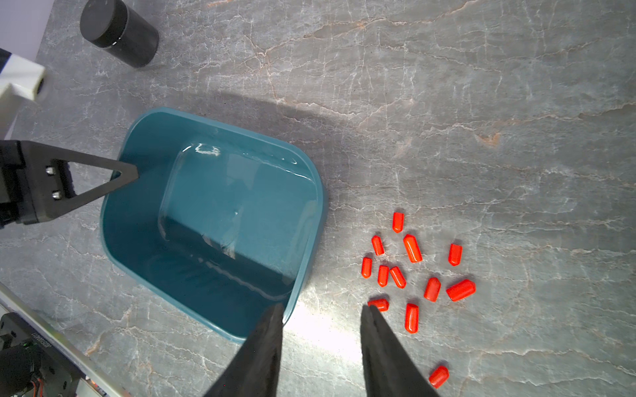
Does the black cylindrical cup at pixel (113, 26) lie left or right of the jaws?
Left.

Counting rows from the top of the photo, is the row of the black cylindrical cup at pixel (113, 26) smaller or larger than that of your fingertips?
Smaller.

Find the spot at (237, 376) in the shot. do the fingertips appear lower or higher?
Higher.

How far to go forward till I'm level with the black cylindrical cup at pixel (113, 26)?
0.278 m.

